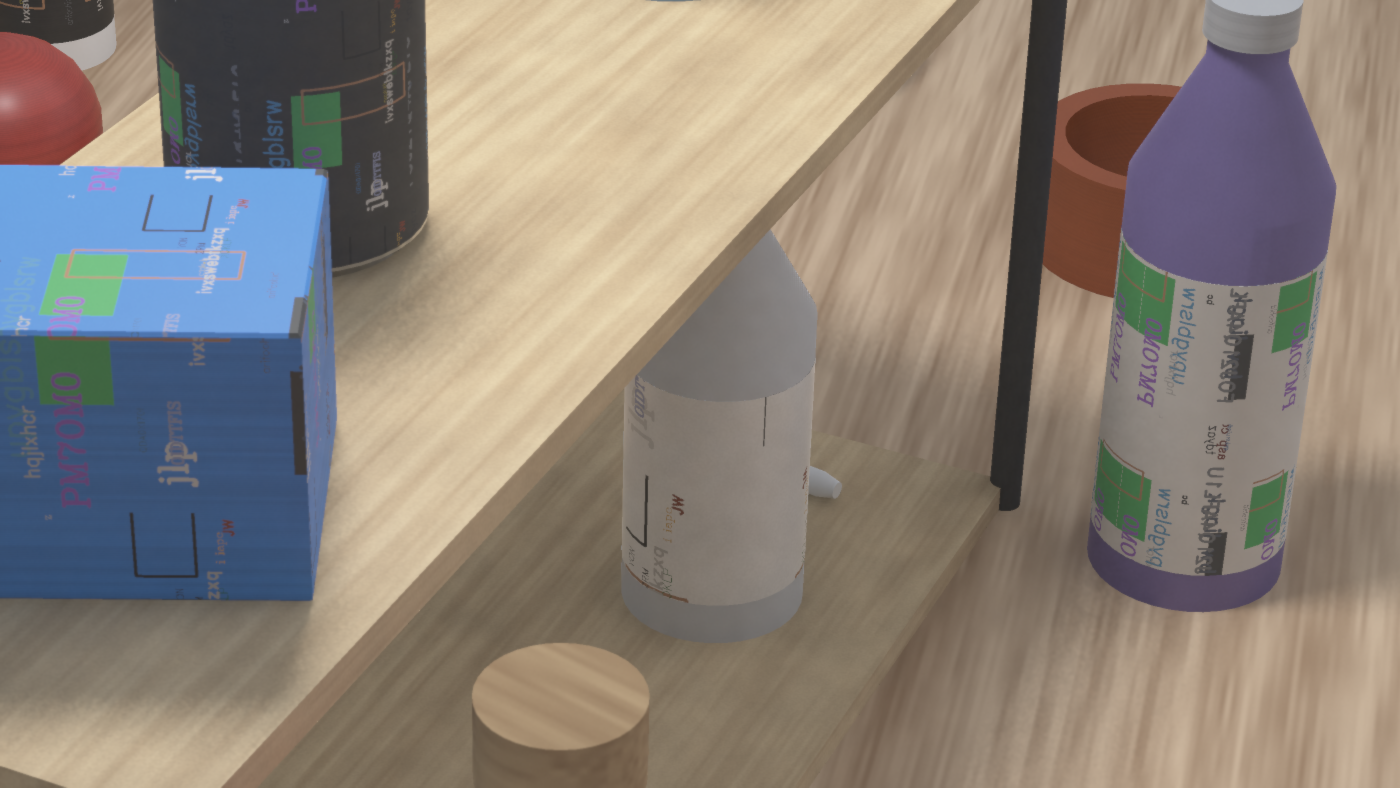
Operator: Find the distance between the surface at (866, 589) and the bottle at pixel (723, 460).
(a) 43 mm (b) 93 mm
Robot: b
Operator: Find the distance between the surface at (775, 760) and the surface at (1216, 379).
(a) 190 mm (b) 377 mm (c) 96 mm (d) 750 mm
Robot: a
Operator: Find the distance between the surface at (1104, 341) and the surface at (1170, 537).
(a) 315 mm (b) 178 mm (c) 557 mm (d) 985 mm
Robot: b
